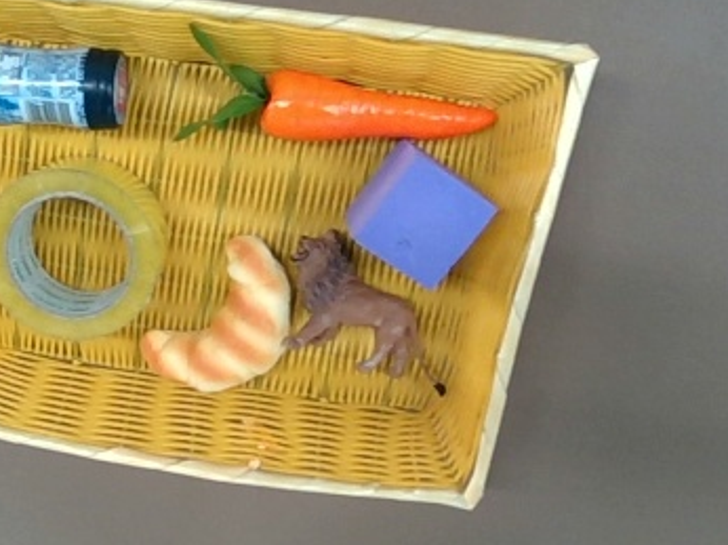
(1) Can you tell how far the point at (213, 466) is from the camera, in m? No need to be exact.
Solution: About 0.52 metres.
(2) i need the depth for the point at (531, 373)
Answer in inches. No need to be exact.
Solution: About 23 inches.
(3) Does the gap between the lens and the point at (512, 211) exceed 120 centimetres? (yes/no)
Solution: No.
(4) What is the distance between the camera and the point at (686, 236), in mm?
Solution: About 562 millimetres.
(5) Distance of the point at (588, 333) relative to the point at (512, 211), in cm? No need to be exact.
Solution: About 12 centimetres.
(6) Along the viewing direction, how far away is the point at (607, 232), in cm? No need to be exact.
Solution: About 56 centimetres.
